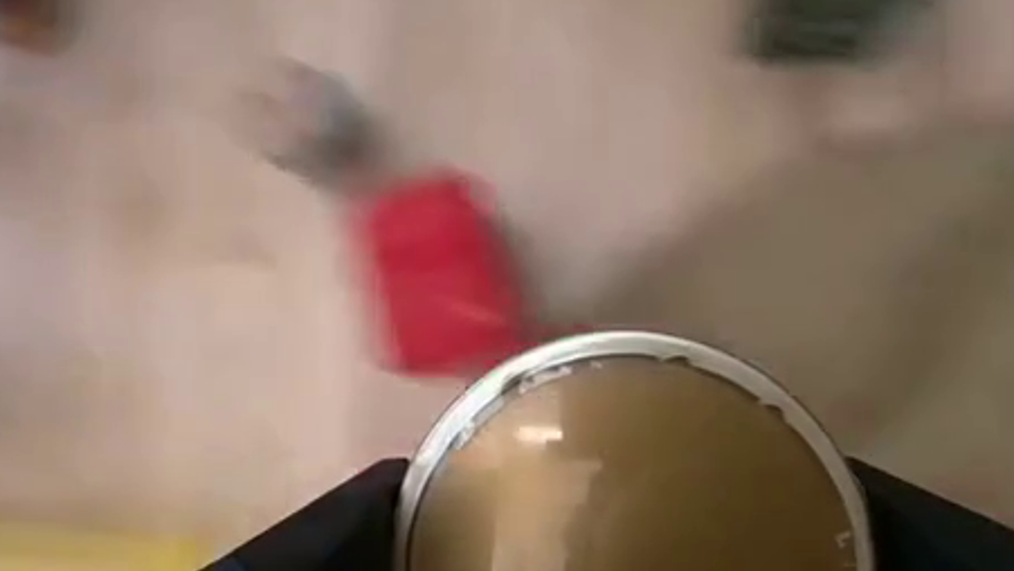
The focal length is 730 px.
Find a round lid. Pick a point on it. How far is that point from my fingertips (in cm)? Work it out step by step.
Where the fingertips would meet: at (610, 503), depth ≈ 11.0 cm
Round lid: at (635, 545), depth ≈ 8.6 cm
Ahead = object depth − fingertip depth = 8.6 − 11.0 = -2.4 cm
Right of the fingertips ≈ 0.1 cm
Down from the fingertips ≈ 0.1 cm
Straight-line distance = √(ahead² + right² + down²) = √((-2.4)² + 0.1² + 0.1²) = 2.4 cm
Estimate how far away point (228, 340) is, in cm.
33.2
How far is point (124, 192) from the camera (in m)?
0.336
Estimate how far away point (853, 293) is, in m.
0.274
